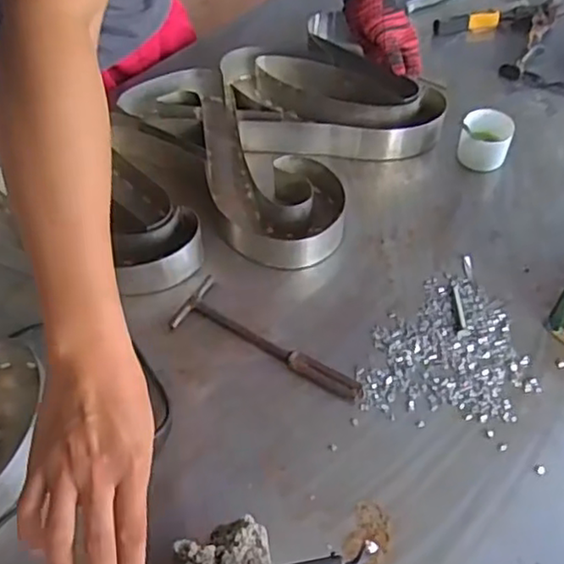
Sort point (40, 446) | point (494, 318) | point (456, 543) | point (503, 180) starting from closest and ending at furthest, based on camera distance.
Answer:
point (40, 446), point (456, 543), point (494, 318), point (503, 180)

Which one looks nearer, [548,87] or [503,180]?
[503,180]

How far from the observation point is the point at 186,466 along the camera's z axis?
64.6cm

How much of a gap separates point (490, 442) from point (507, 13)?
800 mm

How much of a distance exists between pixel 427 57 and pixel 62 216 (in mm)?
800

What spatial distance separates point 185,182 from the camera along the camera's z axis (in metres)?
0.823

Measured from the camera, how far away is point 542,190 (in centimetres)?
88.7

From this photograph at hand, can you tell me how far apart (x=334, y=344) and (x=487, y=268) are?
8.57 inches

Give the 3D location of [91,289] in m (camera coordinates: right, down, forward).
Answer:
(-0.138, 0.005, 0.489)

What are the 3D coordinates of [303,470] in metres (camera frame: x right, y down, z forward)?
(0.021, 0.185, 0.649)

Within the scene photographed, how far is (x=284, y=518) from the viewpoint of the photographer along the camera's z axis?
62.1 centimetres

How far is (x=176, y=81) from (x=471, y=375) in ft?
1.919

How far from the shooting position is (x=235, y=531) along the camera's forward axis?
0.561m

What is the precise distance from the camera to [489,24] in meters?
1.128

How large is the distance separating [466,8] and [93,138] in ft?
2.905

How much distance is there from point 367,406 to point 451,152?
1.445 feet

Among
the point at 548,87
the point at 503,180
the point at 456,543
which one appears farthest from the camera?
the point at 548,87

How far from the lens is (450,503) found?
63.0cm

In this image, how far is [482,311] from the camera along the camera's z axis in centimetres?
76.2

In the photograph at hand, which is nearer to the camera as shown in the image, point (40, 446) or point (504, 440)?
point (40, 446)

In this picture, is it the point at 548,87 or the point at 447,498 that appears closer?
the point at 447,498

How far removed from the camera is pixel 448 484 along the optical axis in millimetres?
641

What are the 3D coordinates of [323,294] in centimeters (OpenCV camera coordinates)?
(4.9, 1.5, 78.0)
